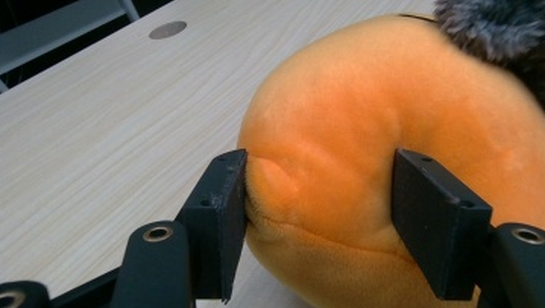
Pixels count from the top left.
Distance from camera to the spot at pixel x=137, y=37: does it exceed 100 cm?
No.
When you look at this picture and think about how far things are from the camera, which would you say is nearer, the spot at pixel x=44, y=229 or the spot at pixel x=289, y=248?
spot at pixel x=289, y=248
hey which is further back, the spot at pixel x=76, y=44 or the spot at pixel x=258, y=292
spot at pixel x=76, y=44
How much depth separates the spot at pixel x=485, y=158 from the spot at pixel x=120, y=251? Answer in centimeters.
11.2
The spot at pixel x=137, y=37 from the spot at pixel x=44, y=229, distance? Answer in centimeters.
29.0
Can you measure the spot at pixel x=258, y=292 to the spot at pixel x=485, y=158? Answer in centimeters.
11.9
